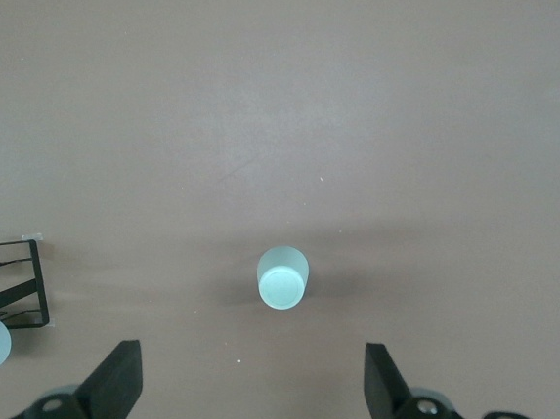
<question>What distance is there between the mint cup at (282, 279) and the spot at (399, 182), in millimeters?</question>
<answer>It's about 218 mm.</answer>
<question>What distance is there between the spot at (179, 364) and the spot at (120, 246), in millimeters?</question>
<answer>It's about 200 mm.</answer>
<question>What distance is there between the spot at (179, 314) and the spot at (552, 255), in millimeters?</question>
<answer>It's about 554 mm.</answer>
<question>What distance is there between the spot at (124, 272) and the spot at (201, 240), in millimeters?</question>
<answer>It's about 126 mm.</answer>
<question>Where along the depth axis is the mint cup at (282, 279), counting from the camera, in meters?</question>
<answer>Close to 0.468 m.</answer>
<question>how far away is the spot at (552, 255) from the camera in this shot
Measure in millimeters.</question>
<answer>I'd estimate 540 mm.</answer>
